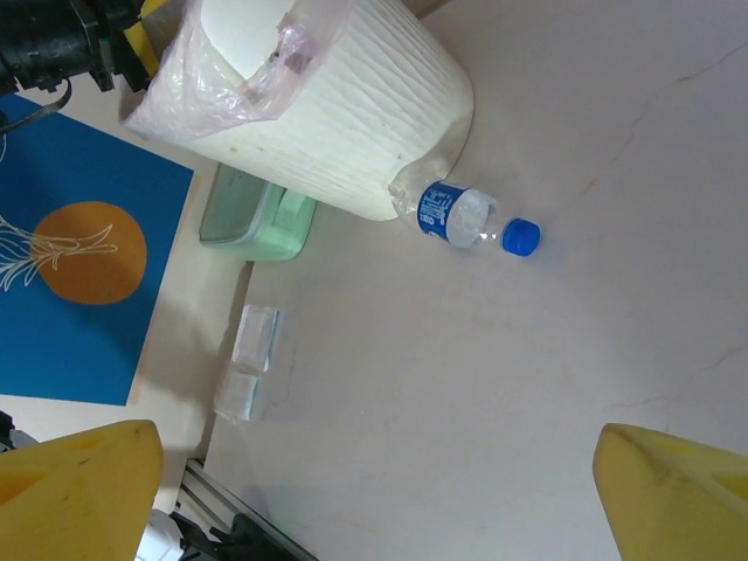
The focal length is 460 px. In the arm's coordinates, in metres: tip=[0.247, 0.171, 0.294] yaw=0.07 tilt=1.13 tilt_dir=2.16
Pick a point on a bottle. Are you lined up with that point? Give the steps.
Bottle: pixel (458, 215)
Spot straight below the gripper: (719, 477)
Gap right in the picture ≈ -0.134 m
Gap up in the picture ≈ 0.222 m
Picture right, in the arm's axes = (cos(yaw), sin(yaw)) = (cos(0.07), sin(0.07)) = (0.998, 0.070)
Picture up, in the arm's axes = (-sin(yaw), cos(yaw)) = (-0.070, 0.998)
Move = gap right * picture right + gap up * picture up = -0.134 * (0.998, 0.070) + 0.222 * (-0.070, 0.998) = (-0.149, 0.212) m
Target = tip + move = (0.247, 0.171) + (-0.149, 0.212) = (0.098, 0.383) m
Distance to move = sqrt((-0.149)^2 + 0.212^2) = 0.259 m
Lined up (within 0.02 m)? 0.259 >= 0.02, so no
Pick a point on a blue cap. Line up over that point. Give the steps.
Blue cap: pixel (520, 239)
Spot straight below the gripper: (719, 477)
Gap right in the picture ≈ -0.086 m
Gap up in the picture ≈ 0.185 m
Picture right, in the arm's axes = (cos(yaw), sin(yaw)) = (cos(0.07), sin(0.07)) = (0.998, 0.070)
Picture up, in the arm's axes = (-sin(yaw), cos(yaw)) = (-0.070, 0.998)
Move = gap right * picture right + gap up * picture up = -0.086 * (0.998, 0.070) + 0.185 * (-0.070, 0.998) = (-0.099, 0.179) m
Target = tip + move = (0.247, 0.171) + (-0.099, 0.179) = (0.148, 0.350) m
Distance to move = sqrt((-0.099)^2 + 0.179^2) = 0.205 m
Lined up before moving (within 0.02 m)? 0.205 >= 0.02, so no
